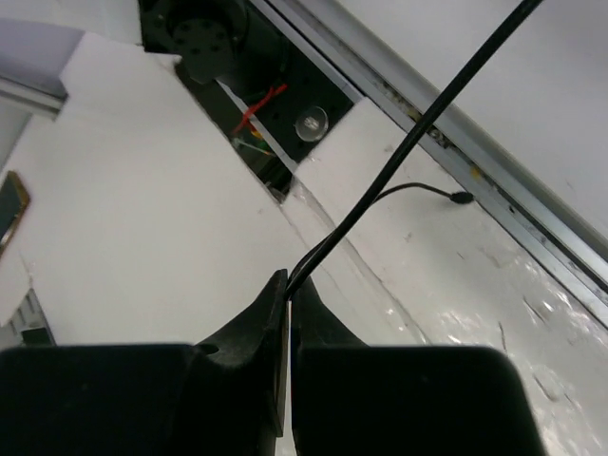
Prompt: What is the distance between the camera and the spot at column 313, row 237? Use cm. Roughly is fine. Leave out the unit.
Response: 32

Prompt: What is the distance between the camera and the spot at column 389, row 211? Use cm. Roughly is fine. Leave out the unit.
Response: 29

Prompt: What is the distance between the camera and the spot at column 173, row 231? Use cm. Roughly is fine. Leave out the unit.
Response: 41

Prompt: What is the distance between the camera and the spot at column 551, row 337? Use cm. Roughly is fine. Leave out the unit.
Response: 23

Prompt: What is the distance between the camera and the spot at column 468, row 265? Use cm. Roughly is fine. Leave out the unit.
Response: 26

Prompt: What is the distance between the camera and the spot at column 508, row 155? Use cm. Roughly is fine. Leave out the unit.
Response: 25

